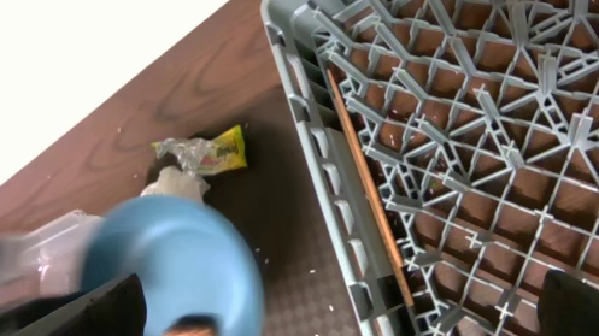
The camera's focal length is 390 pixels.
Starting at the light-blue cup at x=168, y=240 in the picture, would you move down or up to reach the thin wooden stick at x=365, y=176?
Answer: Up
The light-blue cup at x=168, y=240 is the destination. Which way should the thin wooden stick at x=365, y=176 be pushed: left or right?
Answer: Left
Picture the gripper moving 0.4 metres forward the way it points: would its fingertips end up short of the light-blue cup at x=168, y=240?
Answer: No
